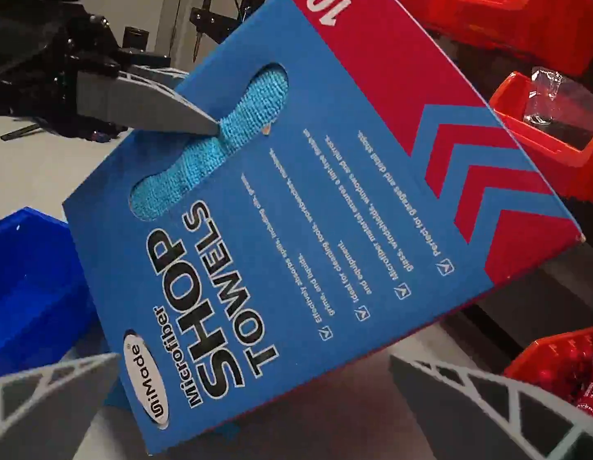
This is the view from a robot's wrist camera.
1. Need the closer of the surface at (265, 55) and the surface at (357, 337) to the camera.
Should be the surface at (357, 337).
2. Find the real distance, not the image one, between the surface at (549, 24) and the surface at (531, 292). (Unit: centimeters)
Close to 27.2cm.
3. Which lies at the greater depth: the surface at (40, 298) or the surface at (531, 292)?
The surface at (531, 292) is further.
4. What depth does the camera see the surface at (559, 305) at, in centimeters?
It's about 40.8cm away.
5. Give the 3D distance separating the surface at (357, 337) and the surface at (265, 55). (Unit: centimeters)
It's about 14.3cm.
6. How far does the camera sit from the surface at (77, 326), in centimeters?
32.2cm.
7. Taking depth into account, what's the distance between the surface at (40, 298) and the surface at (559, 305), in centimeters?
That's roughly 52.6cm.
